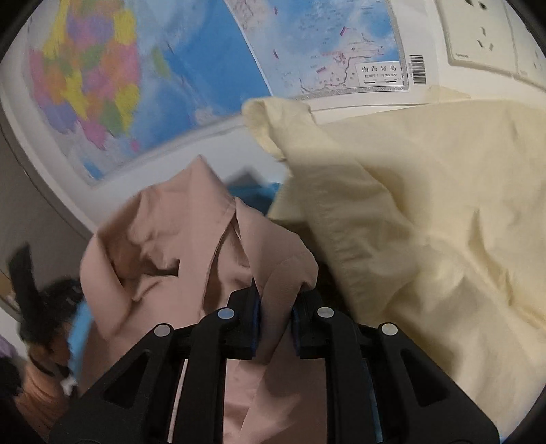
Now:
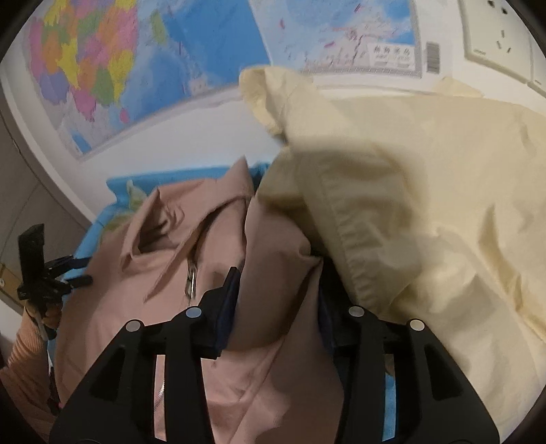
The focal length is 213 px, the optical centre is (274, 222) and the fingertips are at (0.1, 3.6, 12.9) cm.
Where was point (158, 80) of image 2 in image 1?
[165, 111]
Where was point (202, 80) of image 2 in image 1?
[207, 111]
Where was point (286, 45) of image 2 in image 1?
[282, 74]
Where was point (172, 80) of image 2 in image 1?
[178, 111]
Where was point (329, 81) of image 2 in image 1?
[324, 105]
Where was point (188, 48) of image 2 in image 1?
[191, 81]
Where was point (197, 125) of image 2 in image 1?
[206, 151]
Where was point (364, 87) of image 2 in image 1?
[357, 106]
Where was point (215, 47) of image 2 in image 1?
[216, 80]
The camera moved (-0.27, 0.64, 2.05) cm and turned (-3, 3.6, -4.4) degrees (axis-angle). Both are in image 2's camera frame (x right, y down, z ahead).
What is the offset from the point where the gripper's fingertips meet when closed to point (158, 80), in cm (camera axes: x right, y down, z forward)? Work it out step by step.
Match in image 1: (165, 111)
Lens distortion: too large to triangulate
Estimated depth ≈ 19.5 cm
Right of the camera ≈ -14.6 cm
Down from the camera ≈ -17.9 cm
From the fingertips = (right, down, depth) - fingertips = (-14.6, -17.9, 19.5) - (0.1, 3.6, 12.9) = (-14.7, -21.5, 6.6) cm
Would the fingertips close on that exact spot? no
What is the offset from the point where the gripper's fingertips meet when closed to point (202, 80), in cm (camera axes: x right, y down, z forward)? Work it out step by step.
Match in image 1: (207, 111)
Lens distortion: too large to triangulate
Estimated depth ≈ 18.6 cm
Right of the camera ≈ -7.9 cm
Down from the camera ≈ -15.5 cm
From the fingertips = (right, down, depth) - fingertips = (-7.9, -15.5, 18.6) - (0.1, 3.6, 12.9) = (-8.0, -19.1, 5.7) cm
Would the fingertips close on that exact spot? no
